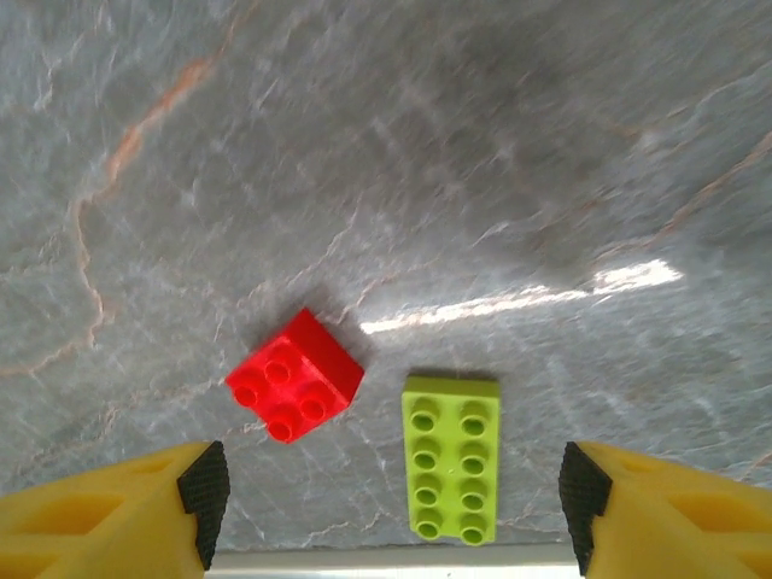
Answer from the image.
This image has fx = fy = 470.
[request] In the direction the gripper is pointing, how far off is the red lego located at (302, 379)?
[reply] 0.053 m.
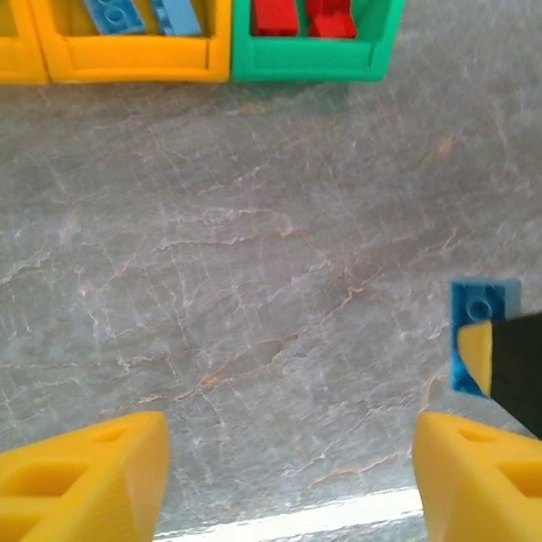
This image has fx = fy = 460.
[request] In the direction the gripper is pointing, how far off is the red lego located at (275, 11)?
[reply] 0.318 m.
